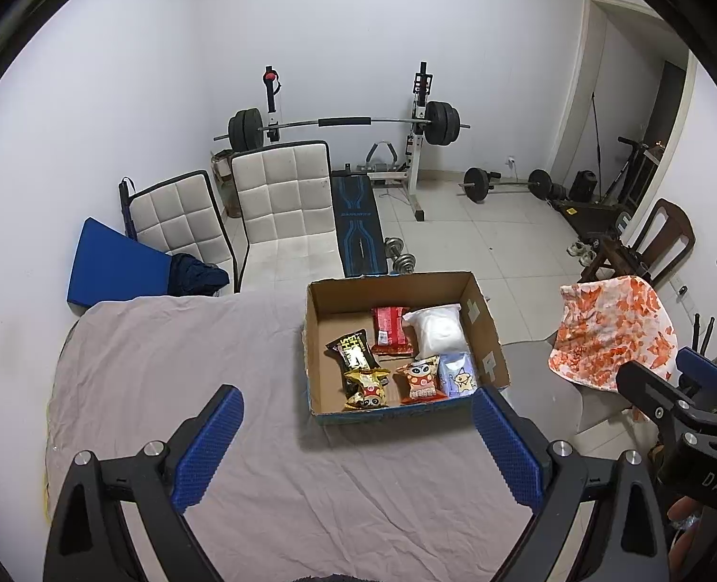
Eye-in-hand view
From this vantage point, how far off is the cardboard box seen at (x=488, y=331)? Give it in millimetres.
506 millimetres, roughly.
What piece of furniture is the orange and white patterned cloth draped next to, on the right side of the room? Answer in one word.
Chair
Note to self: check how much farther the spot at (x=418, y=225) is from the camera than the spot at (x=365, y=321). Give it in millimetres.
Roughly 1362 millimetres farther from the camera.
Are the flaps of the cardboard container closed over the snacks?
No, the container is open at the top.
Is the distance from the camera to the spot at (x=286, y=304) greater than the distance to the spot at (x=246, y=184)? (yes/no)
No
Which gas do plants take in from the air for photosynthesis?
Carbon dioxide
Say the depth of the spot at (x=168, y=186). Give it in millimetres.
Roughly 893 millimetres from the viewpoint.
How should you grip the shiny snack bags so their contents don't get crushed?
Gently, by an edge
